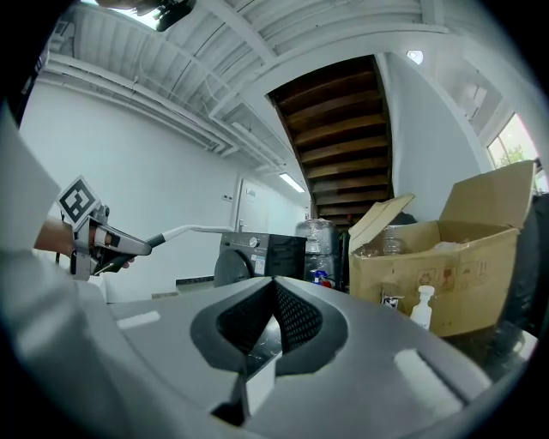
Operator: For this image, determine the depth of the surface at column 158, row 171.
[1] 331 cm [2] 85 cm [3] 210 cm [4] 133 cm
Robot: 4
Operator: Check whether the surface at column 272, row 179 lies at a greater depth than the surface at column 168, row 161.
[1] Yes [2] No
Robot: 1
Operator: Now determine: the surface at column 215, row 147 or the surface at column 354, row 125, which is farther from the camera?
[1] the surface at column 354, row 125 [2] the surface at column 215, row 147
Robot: 2
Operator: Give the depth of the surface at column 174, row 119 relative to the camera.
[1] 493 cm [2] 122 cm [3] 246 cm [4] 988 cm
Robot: 2
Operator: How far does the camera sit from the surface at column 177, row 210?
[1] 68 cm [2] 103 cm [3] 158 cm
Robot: 3
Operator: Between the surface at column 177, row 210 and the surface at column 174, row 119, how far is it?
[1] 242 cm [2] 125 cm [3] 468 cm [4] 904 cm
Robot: 2
